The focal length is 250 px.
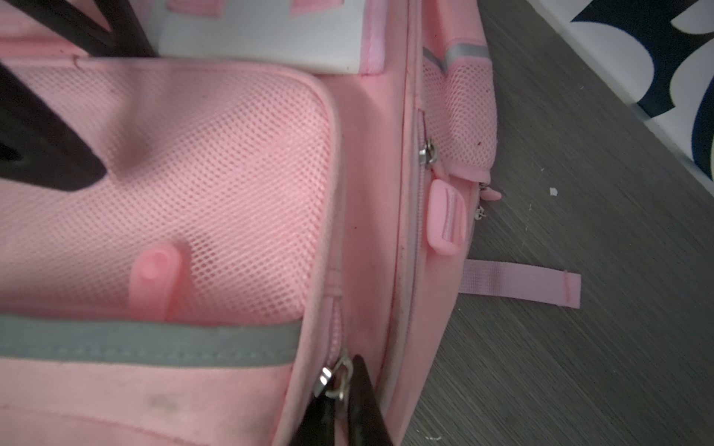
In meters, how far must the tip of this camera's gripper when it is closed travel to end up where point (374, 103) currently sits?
0.099

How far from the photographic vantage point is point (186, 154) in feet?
0.286

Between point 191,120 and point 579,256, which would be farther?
point 579,256

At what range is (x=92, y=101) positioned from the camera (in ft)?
0.308

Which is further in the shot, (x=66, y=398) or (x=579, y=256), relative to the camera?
(x=579, y=256)

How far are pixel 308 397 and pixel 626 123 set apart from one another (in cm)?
33.7

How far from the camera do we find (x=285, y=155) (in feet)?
0.274

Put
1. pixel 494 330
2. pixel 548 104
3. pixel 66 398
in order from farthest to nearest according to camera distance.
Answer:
pixel 548 104 > pixel 494 330 > pixel 66 398

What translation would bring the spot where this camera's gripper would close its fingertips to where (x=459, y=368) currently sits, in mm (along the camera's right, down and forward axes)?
(90, 55, 99)

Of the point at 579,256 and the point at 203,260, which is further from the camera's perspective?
the point at 579,256

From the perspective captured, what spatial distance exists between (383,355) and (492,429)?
168 mm

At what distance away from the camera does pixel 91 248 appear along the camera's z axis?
80 millimetres

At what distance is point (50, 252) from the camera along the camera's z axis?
0.080 m

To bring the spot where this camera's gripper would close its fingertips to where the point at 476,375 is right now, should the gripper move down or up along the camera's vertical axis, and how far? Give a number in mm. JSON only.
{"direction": "down", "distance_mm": 60}

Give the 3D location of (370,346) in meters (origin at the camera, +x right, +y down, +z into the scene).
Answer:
(0.010, 0.043, 0.093)

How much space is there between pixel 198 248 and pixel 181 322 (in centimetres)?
2.1

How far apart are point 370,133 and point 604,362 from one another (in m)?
0.258

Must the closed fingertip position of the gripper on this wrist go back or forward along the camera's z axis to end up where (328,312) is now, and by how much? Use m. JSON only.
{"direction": "back", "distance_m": 0.018}

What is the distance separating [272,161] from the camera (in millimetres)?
84

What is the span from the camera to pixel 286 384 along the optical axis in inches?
2.74

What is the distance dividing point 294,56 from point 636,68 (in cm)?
32.3

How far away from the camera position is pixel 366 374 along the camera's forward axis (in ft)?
0.263

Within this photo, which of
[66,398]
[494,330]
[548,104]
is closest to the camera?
[66,398]

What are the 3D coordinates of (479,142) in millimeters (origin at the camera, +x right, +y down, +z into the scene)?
(76, -43, 141)

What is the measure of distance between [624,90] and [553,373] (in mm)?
250

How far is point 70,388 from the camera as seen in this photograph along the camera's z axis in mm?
68

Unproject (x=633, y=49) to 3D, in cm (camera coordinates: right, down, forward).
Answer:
(26.0, -14.7, 22.5)
